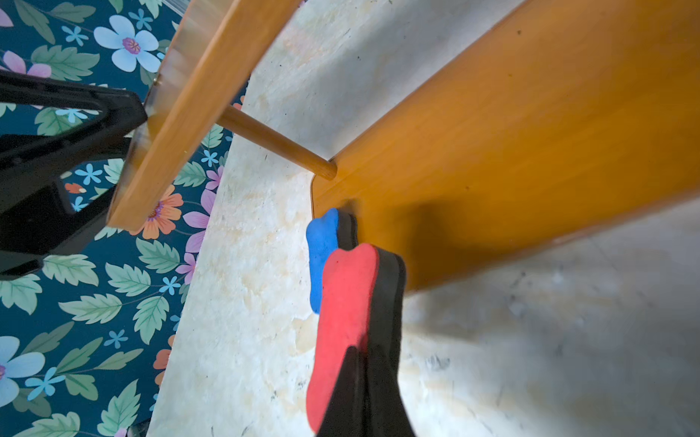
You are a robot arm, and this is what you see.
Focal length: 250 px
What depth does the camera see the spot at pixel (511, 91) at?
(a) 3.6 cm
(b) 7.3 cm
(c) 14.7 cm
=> c
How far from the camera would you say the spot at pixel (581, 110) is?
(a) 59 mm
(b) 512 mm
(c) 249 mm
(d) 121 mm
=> d
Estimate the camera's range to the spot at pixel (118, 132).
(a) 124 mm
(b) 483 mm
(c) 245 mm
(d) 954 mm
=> a
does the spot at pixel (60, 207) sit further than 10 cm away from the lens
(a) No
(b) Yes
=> b
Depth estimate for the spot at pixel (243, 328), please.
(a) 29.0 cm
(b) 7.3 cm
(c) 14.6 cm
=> a
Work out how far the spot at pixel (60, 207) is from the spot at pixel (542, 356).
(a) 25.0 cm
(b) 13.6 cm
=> a
